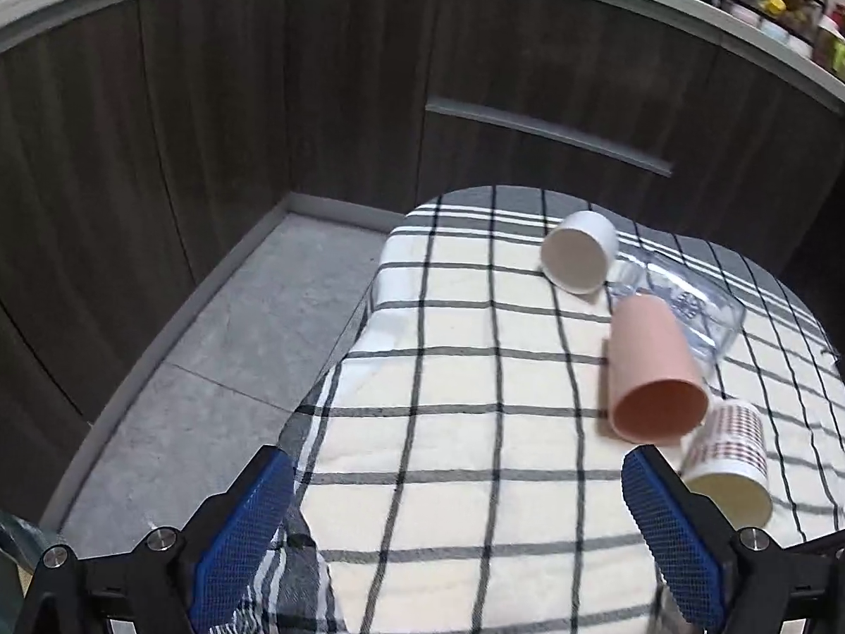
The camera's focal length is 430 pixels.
<question>Exceeds 10 cm in width: the white cup at [577, 254]? Return a boolean.</question>
<answer>False</answer>
